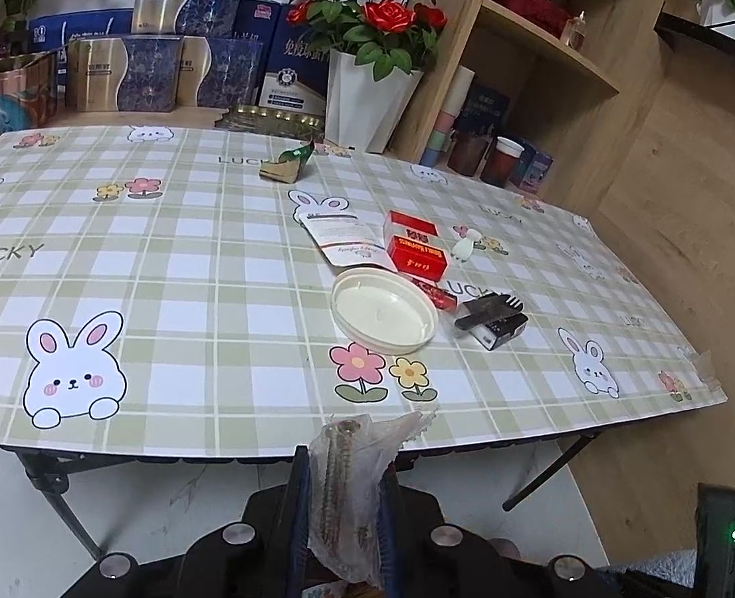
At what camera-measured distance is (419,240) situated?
423 mm

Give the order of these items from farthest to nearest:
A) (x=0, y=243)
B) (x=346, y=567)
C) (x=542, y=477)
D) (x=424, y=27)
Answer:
(x=542, y=477), (x=424, y=27), (x=0, y=243), (x=346, y=567)

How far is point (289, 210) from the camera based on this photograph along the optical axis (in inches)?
17.26

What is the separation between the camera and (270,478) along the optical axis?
0.688m

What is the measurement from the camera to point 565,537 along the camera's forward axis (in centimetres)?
75.9

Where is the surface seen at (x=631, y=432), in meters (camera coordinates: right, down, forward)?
(0.631, 0.288, 0.782)

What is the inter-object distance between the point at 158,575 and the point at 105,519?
67.4 cm

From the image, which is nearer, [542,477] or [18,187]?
[18,187]

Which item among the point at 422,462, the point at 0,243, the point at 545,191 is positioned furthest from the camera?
the point at 545,191

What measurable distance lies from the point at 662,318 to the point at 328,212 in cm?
64.5

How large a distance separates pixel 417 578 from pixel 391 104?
764mm

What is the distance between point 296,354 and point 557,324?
318 millimetres

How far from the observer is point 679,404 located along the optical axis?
0.422 meters

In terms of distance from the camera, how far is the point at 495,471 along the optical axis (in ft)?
2.809

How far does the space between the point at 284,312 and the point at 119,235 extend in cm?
17.7

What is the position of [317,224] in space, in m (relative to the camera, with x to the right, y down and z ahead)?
(-0.049, -0.076, 0.407)

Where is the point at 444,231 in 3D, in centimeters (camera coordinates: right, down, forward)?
(10.1, -9.0, 52.6)

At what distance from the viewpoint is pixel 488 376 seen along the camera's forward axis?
1.078ft

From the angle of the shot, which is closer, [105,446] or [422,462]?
[105,446]

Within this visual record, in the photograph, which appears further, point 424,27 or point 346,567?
point 424,27

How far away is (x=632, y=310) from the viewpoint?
1.950ft

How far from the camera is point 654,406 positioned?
1.290ft

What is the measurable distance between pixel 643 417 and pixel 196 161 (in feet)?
2.043
